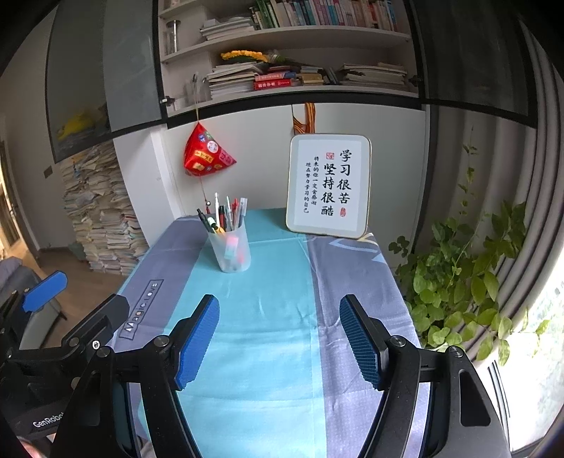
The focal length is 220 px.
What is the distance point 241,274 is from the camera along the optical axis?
41.3 centimetres

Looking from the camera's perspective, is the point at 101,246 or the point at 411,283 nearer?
the point at 411,283

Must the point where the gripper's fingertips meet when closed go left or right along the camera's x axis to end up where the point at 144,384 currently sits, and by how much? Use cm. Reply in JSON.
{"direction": "left", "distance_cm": 4.6}

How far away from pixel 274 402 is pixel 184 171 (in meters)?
0.85

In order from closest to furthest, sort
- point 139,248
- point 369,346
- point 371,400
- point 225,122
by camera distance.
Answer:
point 369,346, point 371,400, point 225,122, point 139,248

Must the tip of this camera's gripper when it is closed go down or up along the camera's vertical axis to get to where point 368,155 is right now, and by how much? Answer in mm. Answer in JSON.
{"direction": "up", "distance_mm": 226}

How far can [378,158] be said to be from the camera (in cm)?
71.4

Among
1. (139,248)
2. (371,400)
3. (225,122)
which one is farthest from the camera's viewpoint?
(139,248)

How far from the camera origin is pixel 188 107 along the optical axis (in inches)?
26.20

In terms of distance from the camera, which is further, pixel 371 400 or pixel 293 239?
pixel 293 239

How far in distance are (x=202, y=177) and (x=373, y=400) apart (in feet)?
2.87

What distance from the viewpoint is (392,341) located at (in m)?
0.07

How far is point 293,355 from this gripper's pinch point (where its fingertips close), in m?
0.18

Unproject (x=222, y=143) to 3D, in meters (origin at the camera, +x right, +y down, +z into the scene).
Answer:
(-0.216, -0.361, 0.729)

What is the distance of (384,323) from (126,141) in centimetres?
103.3

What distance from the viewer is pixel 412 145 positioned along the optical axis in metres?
0.66

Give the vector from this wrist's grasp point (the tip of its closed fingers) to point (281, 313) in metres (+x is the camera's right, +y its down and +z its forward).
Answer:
(0.001, 0.077, 0.199)

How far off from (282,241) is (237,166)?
436mm

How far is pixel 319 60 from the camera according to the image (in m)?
0.74

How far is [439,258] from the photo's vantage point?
0.45m

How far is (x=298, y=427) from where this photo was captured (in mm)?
177

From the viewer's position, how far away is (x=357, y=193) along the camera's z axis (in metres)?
0.45

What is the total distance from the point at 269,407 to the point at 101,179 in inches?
50.83

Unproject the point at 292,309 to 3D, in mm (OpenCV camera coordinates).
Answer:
(19, 109, 330)

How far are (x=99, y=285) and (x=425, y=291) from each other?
1.87 meters

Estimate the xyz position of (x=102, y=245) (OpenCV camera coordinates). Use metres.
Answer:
(-1.238, 0.031, 1.138)
